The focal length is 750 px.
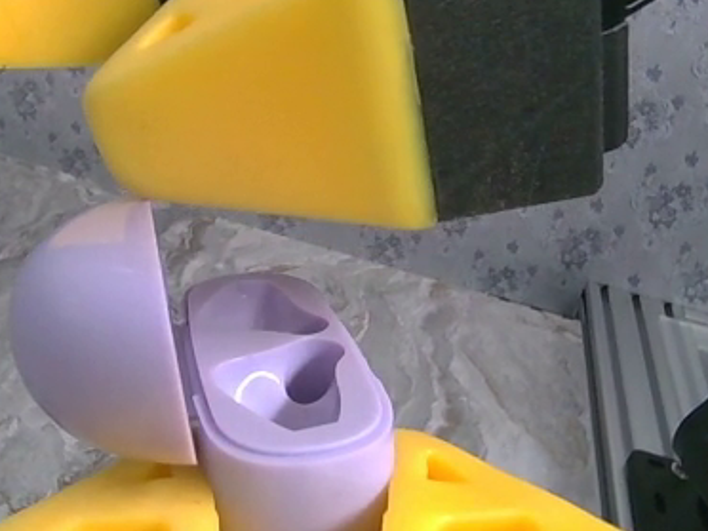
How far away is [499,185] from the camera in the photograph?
0.09 meters

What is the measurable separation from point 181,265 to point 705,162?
45.6cm

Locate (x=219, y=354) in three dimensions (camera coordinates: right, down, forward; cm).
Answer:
(-1.5, 1.0, 8.5)

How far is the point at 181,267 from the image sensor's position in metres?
0.63

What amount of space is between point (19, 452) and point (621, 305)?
0.53 meters

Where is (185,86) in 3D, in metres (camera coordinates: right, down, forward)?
(-0.018, -0.019, 0.079)

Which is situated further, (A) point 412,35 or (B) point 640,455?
(B) point 640,455

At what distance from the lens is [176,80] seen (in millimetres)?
79

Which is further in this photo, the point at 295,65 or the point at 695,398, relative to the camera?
the point at 695,398

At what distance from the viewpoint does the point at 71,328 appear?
68mm

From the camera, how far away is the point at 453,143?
0.09m

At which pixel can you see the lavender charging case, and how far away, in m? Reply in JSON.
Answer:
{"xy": [286, 471], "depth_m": 0.071}

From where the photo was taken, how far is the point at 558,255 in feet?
2.41

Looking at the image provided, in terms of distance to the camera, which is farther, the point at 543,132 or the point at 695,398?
the point at 695,398

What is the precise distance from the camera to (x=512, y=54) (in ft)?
0.29

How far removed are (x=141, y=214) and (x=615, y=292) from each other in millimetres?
711

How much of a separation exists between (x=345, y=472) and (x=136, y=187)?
0.135 feet

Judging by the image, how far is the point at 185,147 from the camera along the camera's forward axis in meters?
0.08
